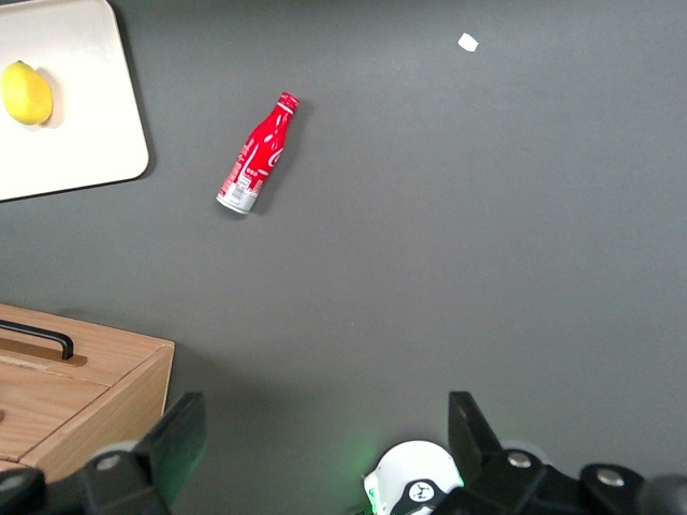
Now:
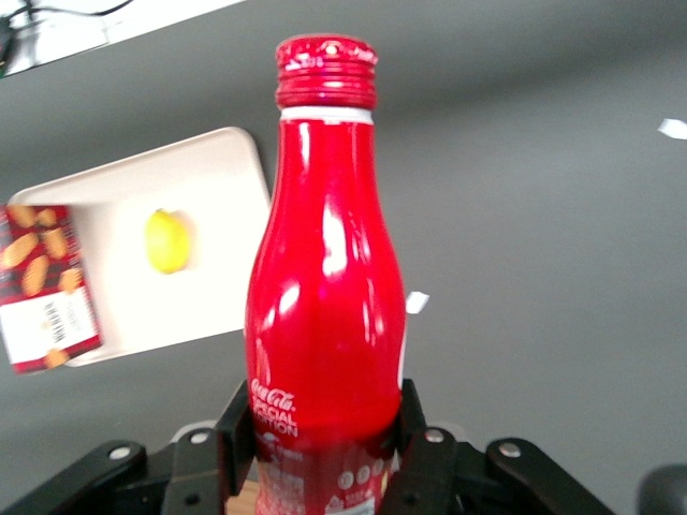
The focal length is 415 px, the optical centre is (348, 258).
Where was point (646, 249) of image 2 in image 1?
[441, 139]
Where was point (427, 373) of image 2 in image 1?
[263, 233]
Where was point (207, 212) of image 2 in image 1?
[71, 73]
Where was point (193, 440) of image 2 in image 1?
on the gripper
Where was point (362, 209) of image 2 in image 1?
moved
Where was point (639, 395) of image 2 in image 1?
[430, 260]
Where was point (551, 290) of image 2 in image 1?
[366, 167]
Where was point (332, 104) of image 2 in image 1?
out of view
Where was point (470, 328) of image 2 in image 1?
[300, 196]
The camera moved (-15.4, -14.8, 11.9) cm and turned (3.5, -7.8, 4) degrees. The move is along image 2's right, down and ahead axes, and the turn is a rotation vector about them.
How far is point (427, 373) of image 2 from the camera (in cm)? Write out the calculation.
In image 1: (263, 233)
Lens distortion: small
Without the rotation = (263, 233) rotated by (-3.5, 7.8, -4) degrees = (320, 263)
Shift in y = 263 - 373 = -110 px
Pixels from centre = 263 - 258 = 5 px
Depth = (focal length * move down - pixels from centre * move ahead) / shift = (415 * (-14.8) - 5 * 11.9) / (-110) = (-6142 - 59.5) / (-110) = -6201.5 / (-110) = 56.4 cm
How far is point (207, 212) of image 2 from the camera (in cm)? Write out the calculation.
In image 1: (71, 73)
Lens distortion: small
Without the rotation = (71, 73) rotated by (-3.5, 7.8, -4) degrees = (141, 131)
Shift in y = 131 - 212 = -81 px
Pixels from centre = 131 - 258 = -127 px
Depth = (focal length * move down - pixels from centre * move ahead) / shift = (415 * (-14.8) - (-127) * 11.9) / (-81) = (-6142 - (-1511.3)) / (-81) = -4630.7 / (-81) = 57.2 cm
